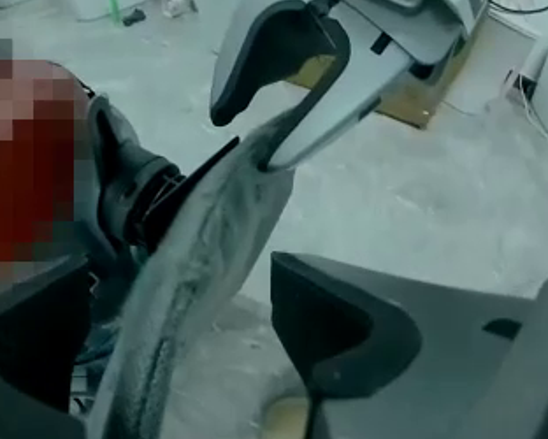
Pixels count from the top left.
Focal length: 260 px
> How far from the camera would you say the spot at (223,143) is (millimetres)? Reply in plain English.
Close to 683 mm.
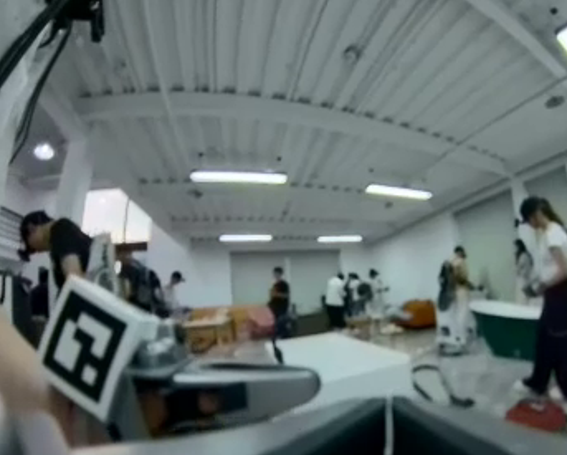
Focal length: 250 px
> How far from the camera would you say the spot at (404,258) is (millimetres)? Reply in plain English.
Close to 5978 mm.
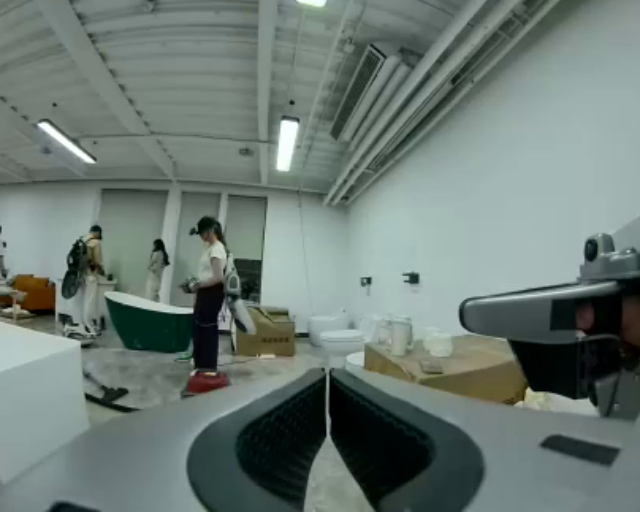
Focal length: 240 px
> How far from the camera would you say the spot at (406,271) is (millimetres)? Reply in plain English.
Close to 2492 mm.
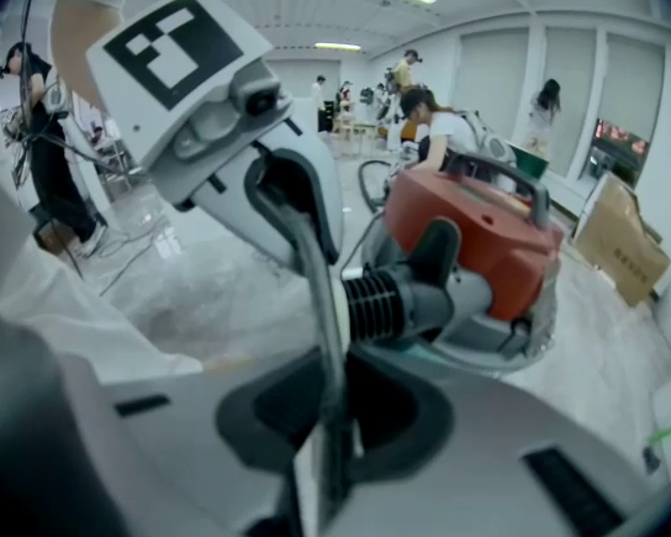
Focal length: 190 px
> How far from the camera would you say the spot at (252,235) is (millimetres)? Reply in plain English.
Close to 109 mm.
